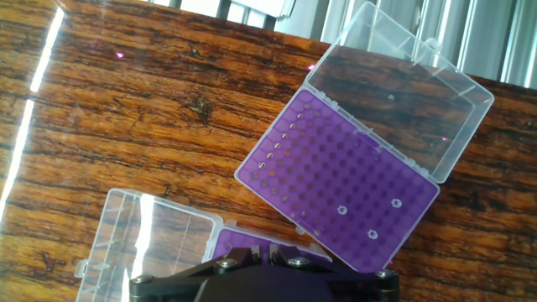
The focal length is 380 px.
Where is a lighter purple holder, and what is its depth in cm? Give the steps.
Pixel: (346, 190)
Edges: (266, 132), (407, 236)
Size in pixels = √((407 - 266)² + (236 - 132)²) = 175 px
Real size ≈ 12.2 cm
Depth = focal length × real size / size in pixels = 380 × 12.2 / 175 = 26.5 cm
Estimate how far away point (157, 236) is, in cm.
30.2
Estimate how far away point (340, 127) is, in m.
0.267
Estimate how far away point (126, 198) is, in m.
0.303
